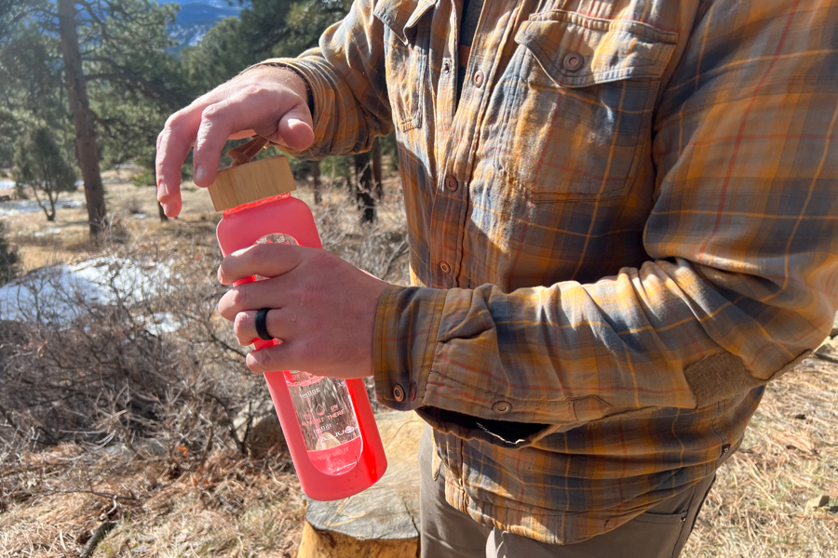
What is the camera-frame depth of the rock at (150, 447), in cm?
372.9
